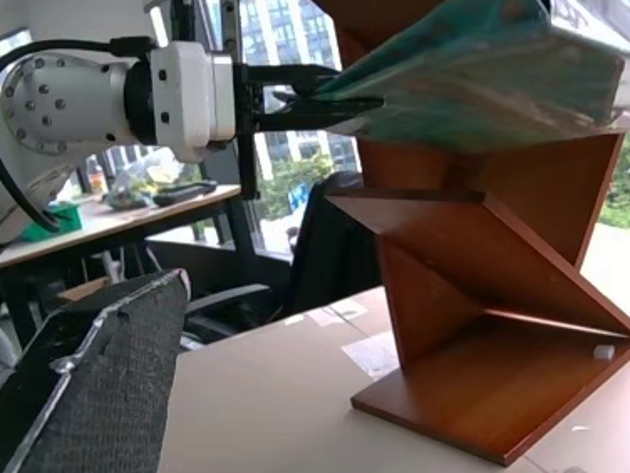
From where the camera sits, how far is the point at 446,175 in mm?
591

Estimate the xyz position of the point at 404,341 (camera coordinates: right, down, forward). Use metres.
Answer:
(0.080, 0.092, 0.586)

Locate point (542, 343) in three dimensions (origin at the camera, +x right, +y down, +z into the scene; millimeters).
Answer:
(192, 90, 551)

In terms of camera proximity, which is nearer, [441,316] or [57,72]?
[57,72]

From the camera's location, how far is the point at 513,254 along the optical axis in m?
0.457

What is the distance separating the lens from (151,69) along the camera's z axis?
1.142 feet

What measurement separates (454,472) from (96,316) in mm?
406

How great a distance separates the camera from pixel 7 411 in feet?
0.213

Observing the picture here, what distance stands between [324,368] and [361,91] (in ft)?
1.182

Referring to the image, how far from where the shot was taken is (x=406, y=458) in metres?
0.466

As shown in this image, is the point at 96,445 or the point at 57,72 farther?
the point at 57,72

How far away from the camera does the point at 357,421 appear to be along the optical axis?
0.532 metres

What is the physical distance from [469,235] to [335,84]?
0.532ft

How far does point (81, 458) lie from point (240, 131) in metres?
0.302

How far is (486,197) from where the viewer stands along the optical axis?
392 mm

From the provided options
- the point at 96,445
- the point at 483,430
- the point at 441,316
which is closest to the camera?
the point at 96,445

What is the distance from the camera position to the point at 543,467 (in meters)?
0.415

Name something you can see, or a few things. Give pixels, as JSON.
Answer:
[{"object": "reddish-brown polished wooden bookshelf", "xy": [480, 249]}]
